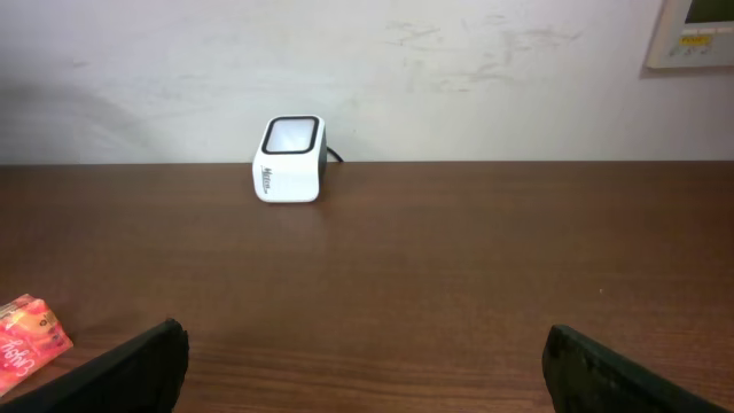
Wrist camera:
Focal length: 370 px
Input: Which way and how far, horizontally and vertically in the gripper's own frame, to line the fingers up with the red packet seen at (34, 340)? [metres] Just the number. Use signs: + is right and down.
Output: [-0.254, 0.141]
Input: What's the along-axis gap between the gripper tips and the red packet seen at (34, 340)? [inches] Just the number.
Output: 5.6
